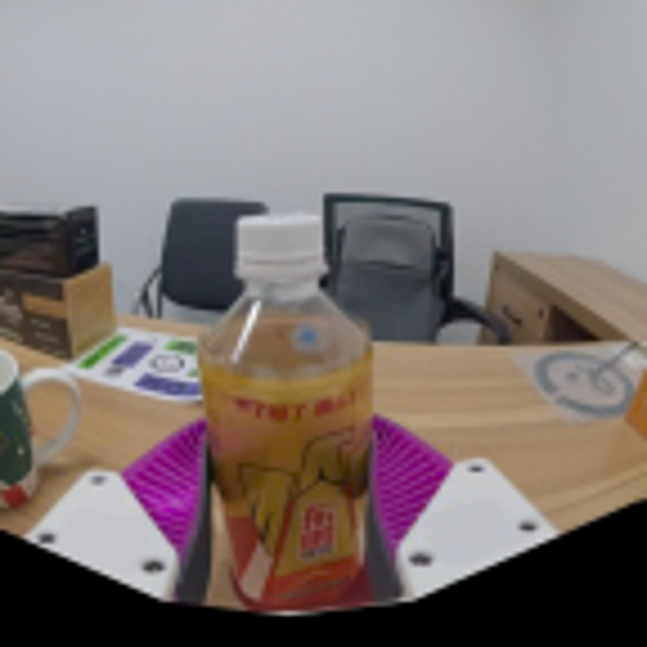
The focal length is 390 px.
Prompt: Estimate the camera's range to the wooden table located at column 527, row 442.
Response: Estimated at 12.5 in.

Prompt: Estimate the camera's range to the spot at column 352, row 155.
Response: Estimated at 55.3 in.

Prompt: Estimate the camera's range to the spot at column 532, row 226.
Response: Estimated at 58.4 in.

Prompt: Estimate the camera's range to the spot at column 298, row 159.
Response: Estimated at 55.7 in.

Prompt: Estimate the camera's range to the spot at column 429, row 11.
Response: Estimated at 45.8 in.

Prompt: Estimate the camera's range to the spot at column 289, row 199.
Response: Estimated at 58.0 in.

